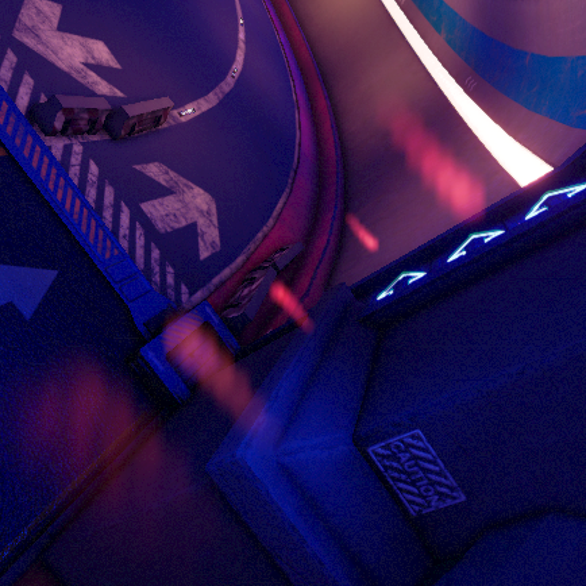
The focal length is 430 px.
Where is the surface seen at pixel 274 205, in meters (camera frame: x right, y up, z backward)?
(-0.67, 3.54, -17.28)

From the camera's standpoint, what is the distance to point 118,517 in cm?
535

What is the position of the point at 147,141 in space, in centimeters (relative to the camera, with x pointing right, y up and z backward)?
(-410, 438, -1252)

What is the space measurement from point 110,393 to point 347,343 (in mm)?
4533

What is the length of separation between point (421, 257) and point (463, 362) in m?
4.22

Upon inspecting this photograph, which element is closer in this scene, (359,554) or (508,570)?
(508,570)

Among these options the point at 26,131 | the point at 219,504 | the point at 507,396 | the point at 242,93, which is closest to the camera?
the point at 507,396

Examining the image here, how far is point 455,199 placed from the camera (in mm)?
12497

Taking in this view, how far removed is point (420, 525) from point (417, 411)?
53.9 inches

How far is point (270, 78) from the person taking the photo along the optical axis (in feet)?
83.8

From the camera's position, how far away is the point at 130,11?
607 inches

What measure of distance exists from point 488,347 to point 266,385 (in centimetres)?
249

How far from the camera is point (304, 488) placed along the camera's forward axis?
4.24m

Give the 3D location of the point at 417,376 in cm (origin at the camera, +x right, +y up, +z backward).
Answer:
(136, -88, -460)

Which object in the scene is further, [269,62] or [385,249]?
[269,62]

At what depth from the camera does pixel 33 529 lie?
249 inches

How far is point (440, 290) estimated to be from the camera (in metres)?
6.12

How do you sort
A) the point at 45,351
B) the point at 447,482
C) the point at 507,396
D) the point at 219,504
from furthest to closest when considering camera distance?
the point at 45,351 → the point at 219,504 → the point at 447,482 → the point at 507,396

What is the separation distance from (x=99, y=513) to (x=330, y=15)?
123 ft

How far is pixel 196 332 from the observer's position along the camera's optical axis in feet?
33.2

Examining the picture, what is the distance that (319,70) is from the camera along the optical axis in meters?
32.0

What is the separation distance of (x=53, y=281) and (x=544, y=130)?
39.0ft

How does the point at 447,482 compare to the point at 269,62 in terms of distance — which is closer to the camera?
the point at 447,482
